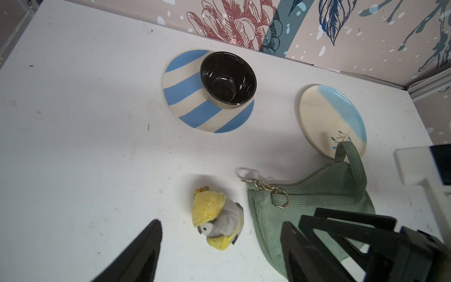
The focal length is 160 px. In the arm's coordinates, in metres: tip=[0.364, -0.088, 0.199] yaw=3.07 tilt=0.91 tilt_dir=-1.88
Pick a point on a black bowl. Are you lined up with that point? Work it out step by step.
Black bowl: at (228, 78)
Going straight down, the gripper lands at: (194, 217)
Offset right in the picture ≈ 0.056 m
Offset up in the picture ≈ 0.251 m
Picture right, in the arm's axes = (cos(yaw), sin(yaw)) = (cos(3.07), sin(3.07)) = (-0.997, 0.072)
Picture up, in the arm's axes = (-sin(yaw), cos(yaw)) = (-0.072, -0.997)
Move = offset right × picture right + offset up × picture up = 0.056 × (-0.997, 0.072) + 0.251 × (-0.072, -0.997) = (-0.074, -0.246) m
Goal = tip + move = (0.364, -0.088) + (-0.074, -0.246) = (0.290, -0.334) m
Distance to move = √((-0.074)² + (-0.246)²) = 0.257 m
Lined up (within 0.02 m)? 0.257 ≥ 0.02, so no
